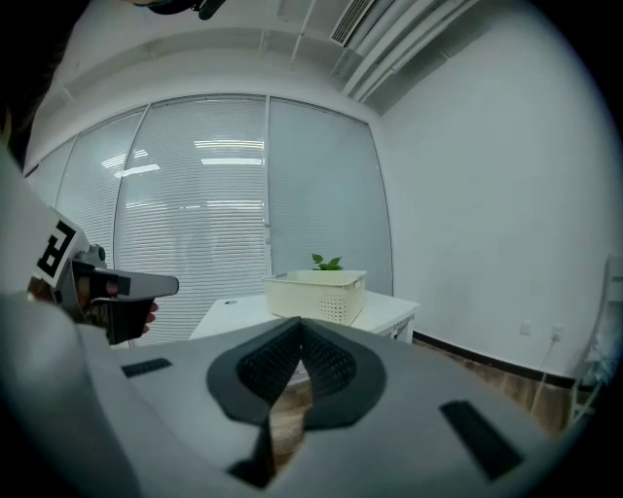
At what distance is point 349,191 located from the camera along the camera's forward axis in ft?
3.664

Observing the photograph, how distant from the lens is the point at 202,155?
0.768 meters

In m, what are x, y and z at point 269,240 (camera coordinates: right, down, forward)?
(-0.230, -0.043, 0.879)

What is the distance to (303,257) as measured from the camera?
95.7 cm

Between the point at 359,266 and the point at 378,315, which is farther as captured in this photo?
the point at 359,266

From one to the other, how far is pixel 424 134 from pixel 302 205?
53.70 inches

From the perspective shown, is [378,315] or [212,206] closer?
[378,315]

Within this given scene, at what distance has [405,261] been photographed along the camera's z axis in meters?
1.237

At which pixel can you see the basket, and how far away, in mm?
[318, 295], 402 mm

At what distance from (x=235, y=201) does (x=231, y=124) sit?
653mm

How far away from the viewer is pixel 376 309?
499 mm

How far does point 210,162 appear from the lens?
786mm

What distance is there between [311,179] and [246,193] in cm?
46.9

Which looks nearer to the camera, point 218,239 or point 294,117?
point 218,239

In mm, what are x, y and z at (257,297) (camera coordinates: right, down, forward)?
(-279, 280, 786)

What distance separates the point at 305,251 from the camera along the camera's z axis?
3.166 ft

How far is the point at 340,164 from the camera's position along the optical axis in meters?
1.108

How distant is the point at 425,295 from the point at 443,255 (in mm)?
388
